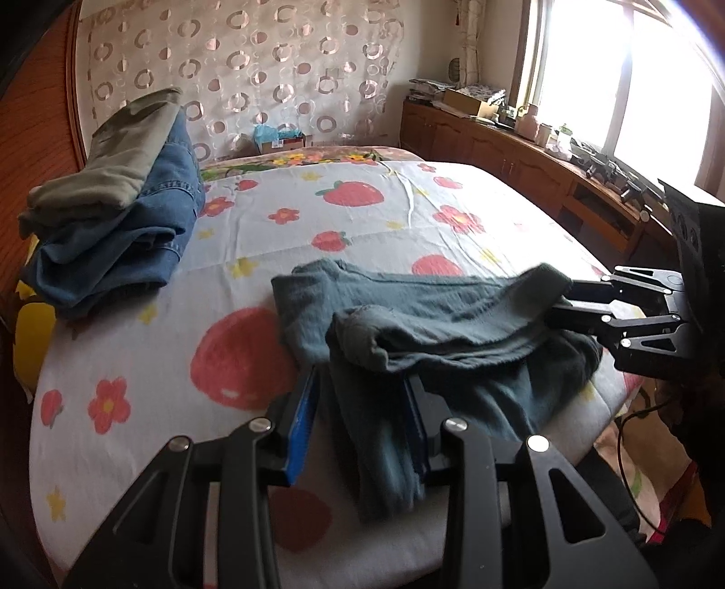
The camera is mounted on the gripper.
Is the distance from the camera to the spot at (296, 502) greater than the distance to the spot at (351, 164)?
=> No
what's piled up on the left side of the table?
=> a stack of folded clothes
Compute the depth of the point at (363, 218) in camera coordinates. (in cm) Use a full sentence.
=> From the lens, the point at (363, 218) is about 29.4 centimeters away.
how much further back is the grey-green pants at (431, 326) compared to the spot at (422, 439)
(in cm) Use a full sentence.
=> The extra depth of the grey-green pants at (431, 326) over the spot at (422, 439) is 6.7 centimeters.
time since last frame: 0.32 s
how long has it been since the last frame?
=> 0.32 s
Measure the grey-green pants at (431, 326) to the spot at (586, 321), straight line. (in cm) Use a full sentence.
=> The spot at (586, 321) lies at a distance from the grey-green pants at (431, 326) of about 11.7 centimeters.
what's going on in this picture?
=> black robot grippers are handling a grey-green piece of clothing on a table covered with a strawberry and flower print cloth, with more folded clothes stacked at the left.
